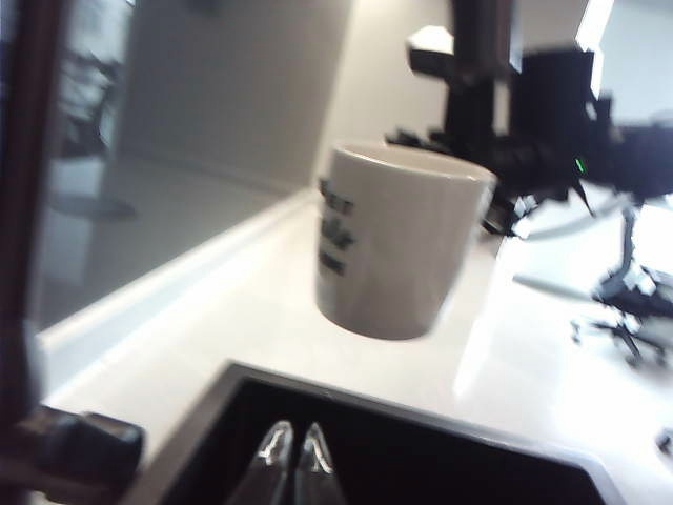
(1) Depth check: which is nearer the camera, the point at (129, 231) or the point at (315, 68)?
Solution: point at (129, 231)
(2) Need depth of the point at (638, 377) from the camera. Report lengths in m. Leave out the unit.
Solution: 2.750
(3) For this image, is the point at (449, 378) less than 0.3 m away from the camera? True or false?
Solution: False
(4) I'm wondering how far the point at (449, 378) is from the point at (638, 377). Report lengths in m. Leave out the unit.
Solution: 2.704
